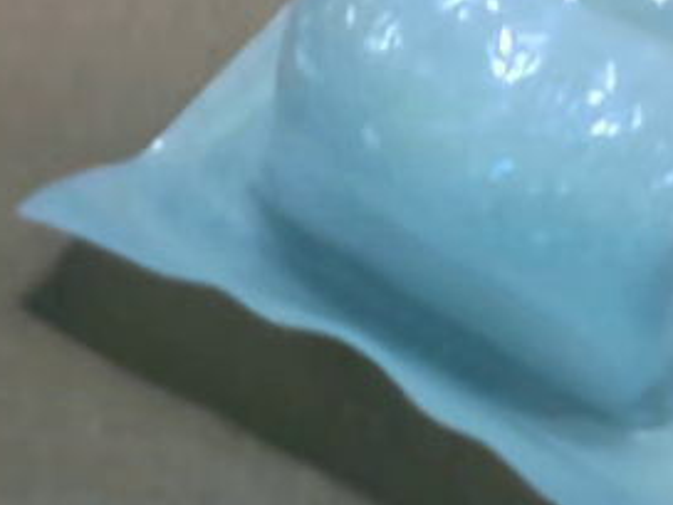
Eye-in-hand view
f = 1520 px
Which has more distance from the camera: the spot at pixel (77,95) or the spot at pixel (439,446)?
spot at pixel (77,95)

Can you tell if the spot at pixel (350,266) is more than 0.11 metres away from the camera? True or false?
True.

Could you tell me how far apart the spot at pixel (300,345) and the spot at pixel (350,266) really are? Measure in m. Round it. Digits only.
0.01

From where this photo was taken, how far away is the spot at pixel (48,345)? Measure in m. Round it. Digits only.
0.16

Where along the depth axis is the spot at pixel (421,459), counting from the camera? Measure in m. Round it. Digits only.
0.15

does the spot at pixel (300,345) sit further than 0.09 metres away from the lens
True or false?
True.

